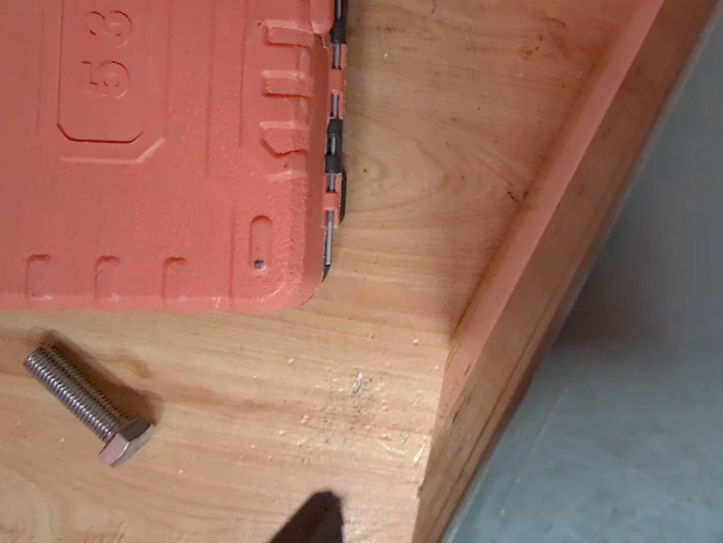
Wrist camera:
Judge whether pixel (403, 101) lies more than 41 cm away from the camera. No
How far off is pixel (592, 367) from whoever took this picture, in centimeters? Around 11.2 cm
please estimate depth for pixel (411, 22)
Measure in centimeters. Around 31.2 cm
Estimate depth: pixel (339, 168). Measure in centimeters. Around 29.7 cm
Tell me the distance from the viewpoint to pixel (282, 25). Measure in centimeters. Around 26.8 cm
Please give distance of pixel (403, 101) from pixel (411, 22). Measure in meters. Around 0.040 m
